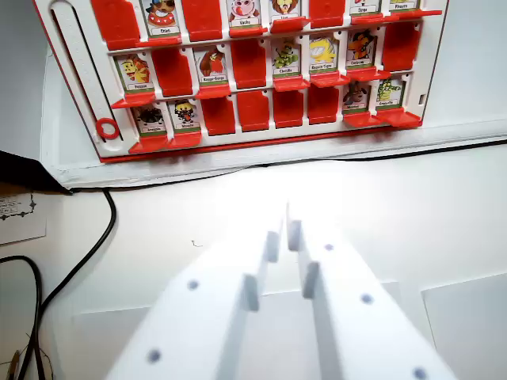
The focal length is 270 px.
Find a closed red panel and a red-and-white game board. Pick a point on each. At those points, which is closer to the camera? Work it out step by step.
Closed red panel: at (400, 46), depth ≈ 23.2 cm
Red-and-white game board: at (238, 140), depth ≈ 26.4 cm
Compare the depths: 23.2 < 26.4
Answer: closed red panel
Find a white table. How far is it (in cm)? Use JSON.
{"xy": [159, 230], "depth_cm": 26.7}
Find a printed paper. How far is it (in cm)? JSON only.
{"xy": [20, 215], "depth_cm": 26.9}
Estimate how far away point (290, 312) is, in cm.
24.7
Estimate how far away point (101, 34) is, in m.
0.210
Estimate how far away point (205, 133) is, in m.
0.258
